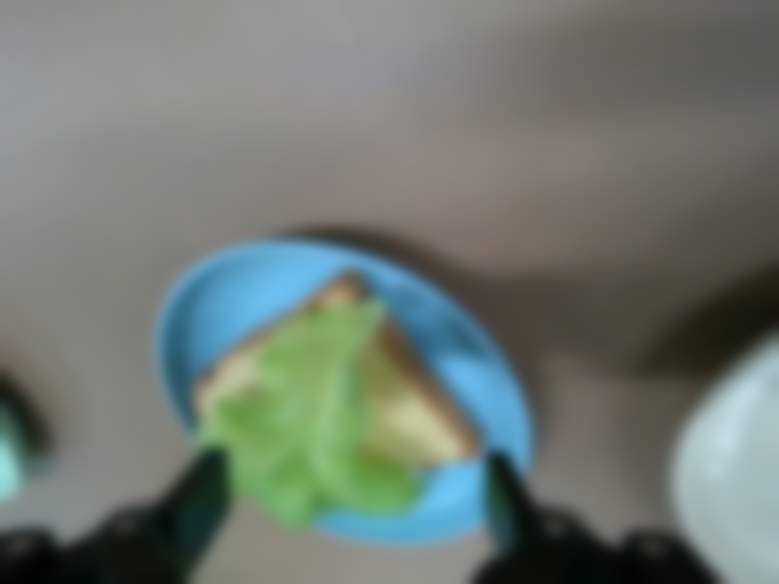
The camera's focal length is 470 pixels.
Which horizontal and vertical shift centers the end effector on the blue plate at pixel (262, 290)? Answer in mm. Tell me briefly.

Slide 50 millimetres left and 54 millimetres up.

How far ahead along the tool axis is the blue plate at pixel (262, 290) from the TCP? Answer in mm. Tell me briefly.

The blue plate at pixel (262, 290) is 66 millimetres ahead.

